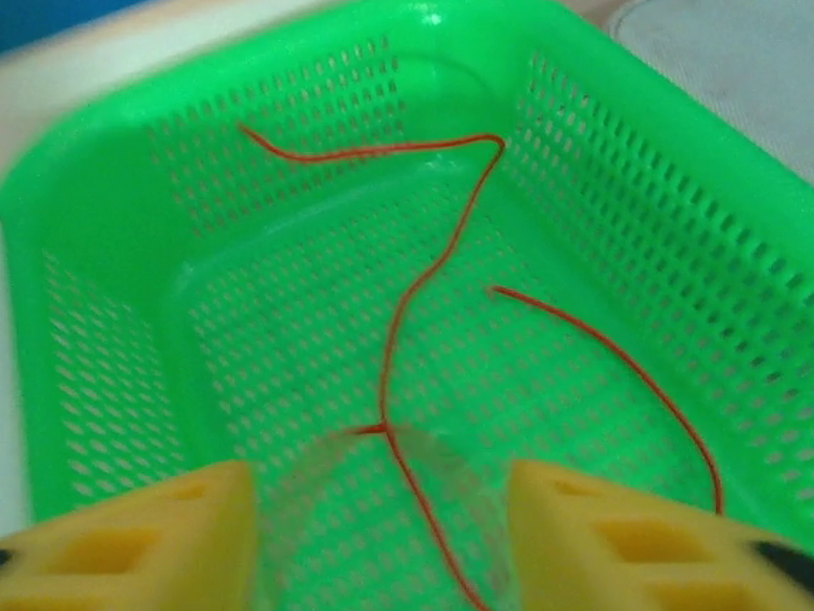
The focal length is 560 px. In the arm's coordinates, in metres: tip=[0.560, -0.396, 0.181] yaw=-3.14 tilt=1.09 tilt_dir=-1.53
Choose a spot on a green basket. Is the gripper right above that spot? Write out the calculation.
Green basket: pixel (199, 98)
Spot straight below the gripper: (410, 602)
Offset right in the image ≈ -0.087 m
Offset up in the image ≈ 0.195 m
Image right, in the arm's axes = (cos(yaw), sin(yaw)) = (cos(-3.14), sin(-3.14)) = (-1.000, -0.002)
Image up, in the arm's axes = (-sin(yaw), cos(yaw)) = (0.002, -1.000)
Move = offset right * image right + offset up * image up = -0.087 * (-1.000, -0.002) + 0.195 * (0.002, -1.000) = (0.087, -0.195) m
New position = tip + move = (0.560, -0.396) + (0.087, -0.195) = (0.647, -0.591) m
Distance to move = sqrt(0.087^2 + (-0.195)^2) = 0.214 m
Lined up (within 0.02 m)? 0.214 >= 0.02, so no
